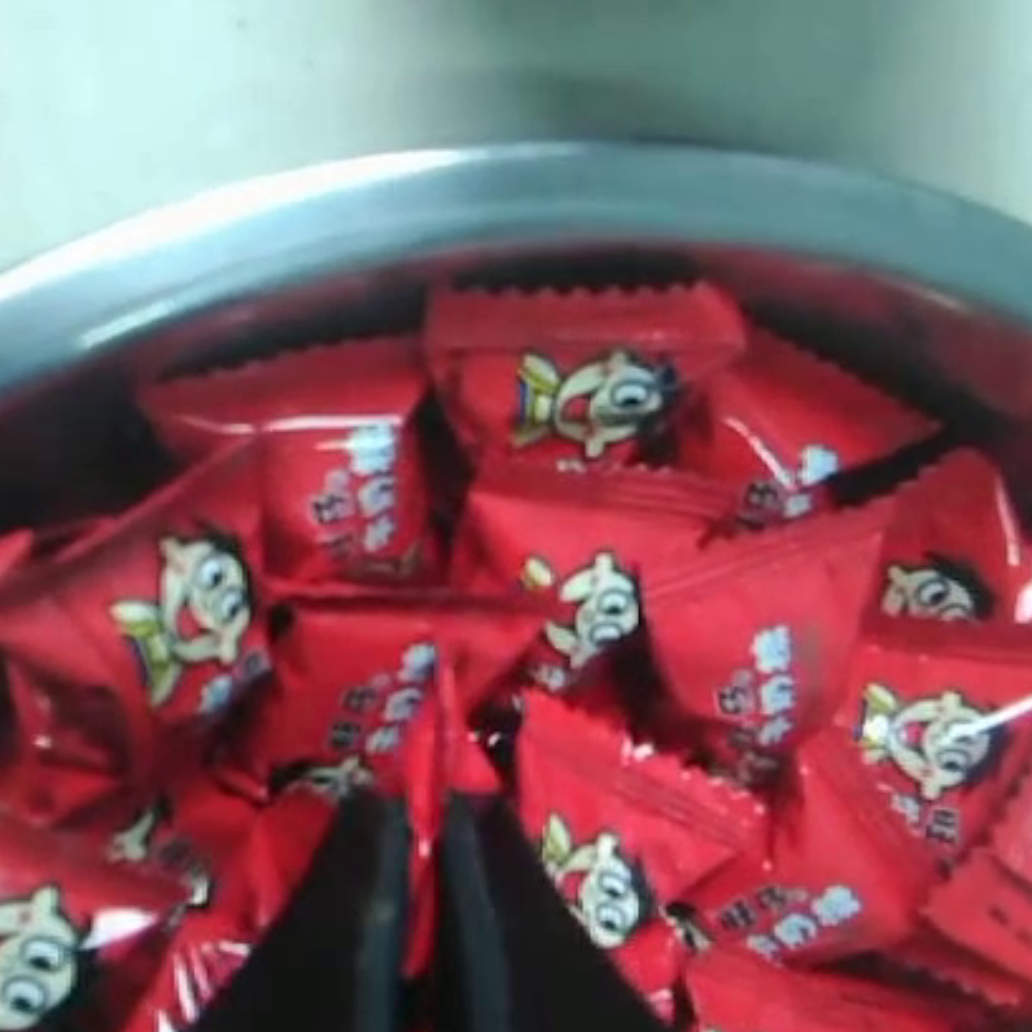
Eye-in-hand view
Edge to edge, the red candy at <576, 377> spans 26 mm.
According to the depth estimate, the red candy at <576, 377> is 115 mm from the camera.
